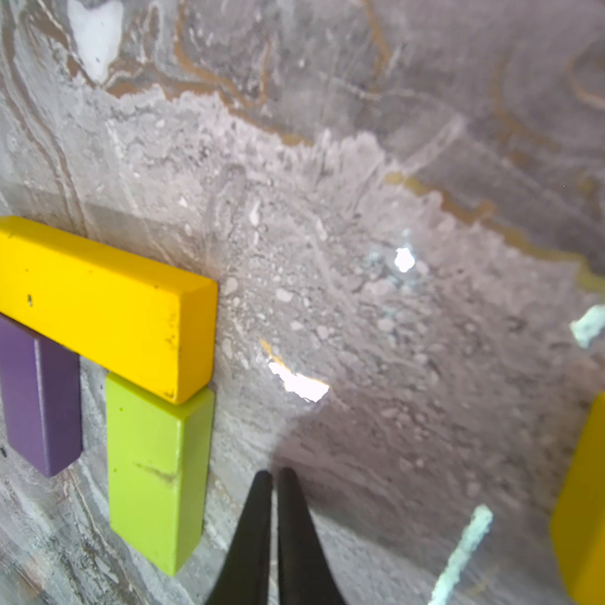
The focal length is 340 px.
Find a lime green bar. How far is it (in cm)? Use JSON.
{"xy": [156, 472], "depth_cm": 9.9}
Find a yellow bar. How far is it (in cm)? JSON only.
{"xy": [96, 304], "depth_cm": 9.2}
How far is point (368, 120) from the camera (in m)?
0.065
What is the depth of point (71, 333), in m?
0.102
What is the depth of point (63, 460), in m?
0.138
